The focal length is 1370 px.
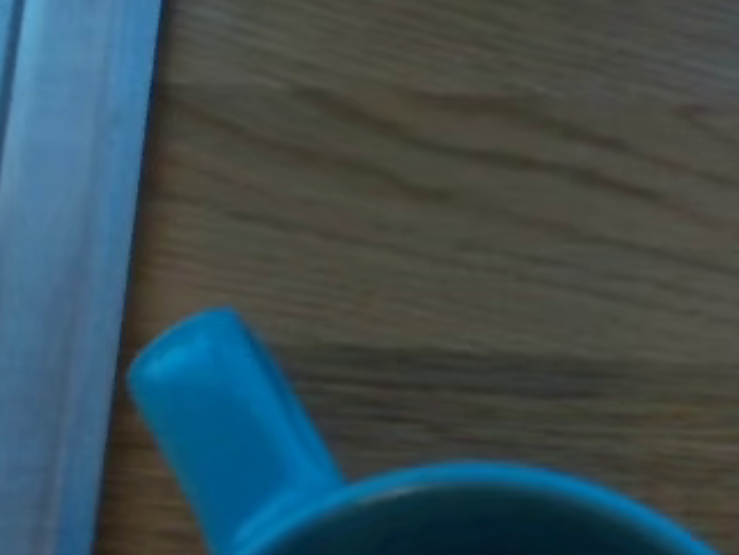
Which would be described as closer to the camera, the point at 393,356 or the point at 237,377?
the point at 237,377

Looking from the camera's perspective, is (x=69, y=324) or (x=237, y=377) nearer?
(x=237, y=377)

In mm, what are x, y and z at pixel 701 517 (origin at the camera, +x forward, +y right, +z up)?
(247, 59, -43)

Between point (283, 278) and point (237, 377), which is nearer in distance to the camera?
point (237, 377)

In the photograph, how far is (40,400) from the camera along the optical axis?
0.248m

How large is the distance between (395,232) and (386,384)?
0.095 feet

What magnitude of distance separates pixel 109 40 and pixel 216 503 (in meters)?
0.130

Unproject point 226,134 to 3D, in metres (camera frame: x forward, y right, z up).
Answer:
(0.267, -0.028, 0.028)

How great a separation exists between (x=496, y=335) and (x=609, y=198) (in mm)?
34

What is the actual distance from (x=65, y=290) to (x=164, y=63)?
0.050 m

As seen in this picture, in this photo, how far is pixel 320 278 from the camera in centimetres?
26.0

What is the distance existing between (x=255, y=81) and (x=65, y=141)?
38 millimetres

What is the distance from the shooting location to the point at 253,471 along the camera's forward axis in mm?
163

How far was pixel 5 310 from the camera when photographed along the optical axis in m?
0.251

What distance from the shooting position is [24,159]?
25.9 cm

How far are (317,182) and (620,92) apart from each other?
0.200 ft

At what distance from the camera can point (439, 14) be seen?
10.55 inches

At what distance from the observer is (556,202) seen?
0.260 m

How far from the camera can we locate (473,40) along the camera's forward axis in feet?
0.875

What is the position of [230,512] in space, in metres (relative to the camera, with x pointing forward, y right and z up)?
(0.163, -0.016, -0.027)

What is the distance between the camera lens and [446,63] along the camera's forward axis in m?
0.266
